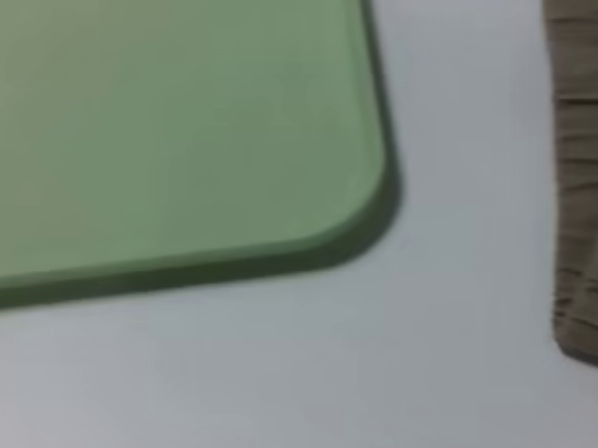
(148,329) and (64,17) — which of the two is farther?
(64,17)

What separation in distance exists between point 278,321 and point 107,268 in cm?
5.8

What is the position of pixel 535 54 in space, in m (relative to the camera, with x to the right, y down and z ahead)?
(0.087, -0.063, 0.458)

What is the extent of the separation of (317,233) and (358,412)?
6.0cm

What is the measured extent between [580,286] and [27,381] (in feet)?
0.578

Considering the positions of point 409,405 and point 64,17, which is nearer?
point 409,405

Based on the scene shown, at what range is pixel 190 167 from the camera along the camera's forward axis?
0.433 meters

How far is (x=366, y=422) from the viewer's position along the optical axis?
1.258ft

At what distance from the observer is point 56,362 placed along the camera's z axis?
1.313 ft

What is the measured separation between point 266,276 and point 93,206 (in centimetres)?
6.4

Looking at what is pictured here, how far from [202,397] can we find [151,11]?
0.159m

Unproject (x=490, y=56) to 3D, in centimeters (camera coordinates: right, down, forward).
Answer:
(7.0, -6.2, 45.8)

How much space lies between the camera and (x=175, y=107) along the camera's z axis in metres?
0.447

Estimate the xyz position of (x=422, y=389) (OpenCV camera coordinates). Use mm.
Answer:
(39, 52, 388)

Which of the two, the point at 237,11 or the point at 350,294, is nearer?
the point at 350,294

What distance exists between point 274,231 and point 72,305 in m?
0.070

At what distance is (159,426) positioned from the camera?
38.6cm

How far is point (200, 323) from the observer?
40.5 centimetres

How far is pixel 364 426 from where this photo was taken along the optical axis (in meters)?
0.383

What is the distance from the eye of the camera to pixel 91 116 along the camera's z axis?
44.7 cm

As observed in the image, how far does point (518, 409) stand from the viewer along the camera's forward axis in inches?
15.08
